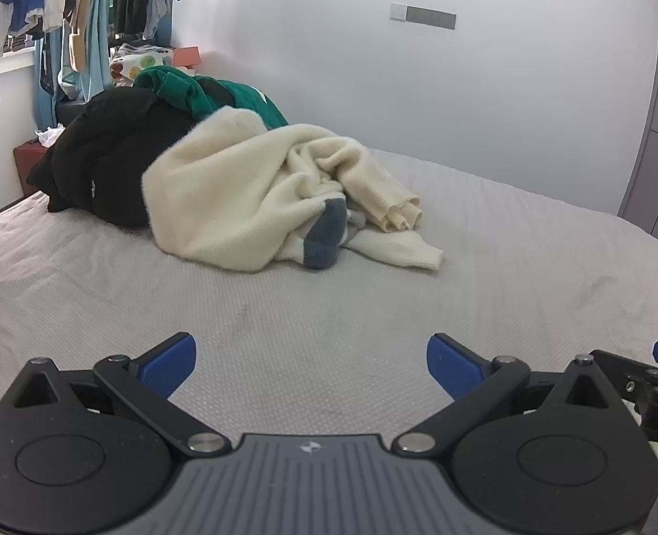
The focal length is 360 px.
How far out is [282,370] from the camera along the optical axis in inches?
15.57

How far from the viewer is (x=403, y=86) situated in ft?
5.662

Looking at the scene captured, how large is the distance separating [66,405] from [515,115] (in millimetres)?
2016

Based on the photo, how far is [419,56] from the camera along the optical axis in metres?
1.610

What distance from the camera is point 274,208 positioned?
539mm

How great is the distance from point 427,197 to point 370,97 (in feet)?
4.258

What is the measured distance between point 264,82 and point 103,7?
1113 mm

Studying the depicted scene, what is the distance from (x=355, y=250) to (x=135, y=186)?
0.403 meters

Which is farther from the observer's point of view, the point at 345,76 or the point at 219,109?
the point at 345,76

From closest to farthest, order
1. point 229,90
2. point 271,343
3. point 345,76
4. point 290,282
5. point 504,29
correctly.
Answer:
point 271,343
point 290,282
point 229,90
point 504,29
point 345,76

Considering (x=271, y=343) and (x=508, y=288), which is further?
(x=508, y=288)

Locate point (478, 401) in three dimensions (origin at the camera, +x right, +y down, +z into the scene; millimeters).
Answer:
(36, 32, 76)

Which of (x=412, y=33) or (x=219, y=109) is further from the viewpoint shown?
(x=412, y=33)

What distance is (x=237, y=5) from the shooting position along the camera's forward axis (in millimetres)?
1760

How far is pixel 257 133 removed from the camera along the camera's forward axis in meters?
0.633

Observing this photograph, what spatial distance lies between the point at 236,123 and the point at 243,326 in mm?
379

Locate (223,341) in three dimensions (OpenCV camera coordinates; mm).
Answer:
(-130, 93, 425)

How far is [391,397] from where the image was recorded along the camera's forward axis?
0.376 m

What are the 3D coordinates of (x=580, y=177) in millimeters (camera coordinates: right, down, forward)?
(1400, -477, 1573)

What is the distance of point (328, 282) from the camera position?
527 millimetres

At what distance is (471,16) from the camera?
1392 millimetres

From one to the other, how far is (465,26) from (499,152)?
2.321 feet

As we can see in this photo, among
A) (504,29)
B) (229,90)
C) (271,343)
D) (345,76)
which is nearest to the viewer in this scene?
(271,343)
